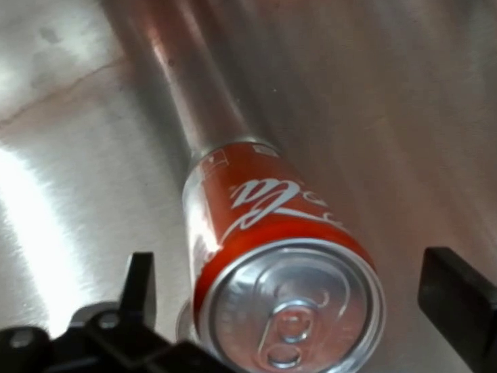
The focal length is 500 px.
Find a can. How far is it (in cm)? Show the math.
Location: (288, 290)
Edge pixels: (191, 267), (366, 252)
Size in pixels = √((366 - 191)² + (267 - 252)²) = 176 px
Real size ≈ 5.2 cm
Distance = focal length × real size / size in pixels = 500 × 5.2 / 176 = 14.8 cm
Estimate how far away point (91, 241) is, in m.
0.24
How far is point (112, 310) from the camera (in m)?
0.12
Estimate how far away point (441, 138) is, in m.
0.22
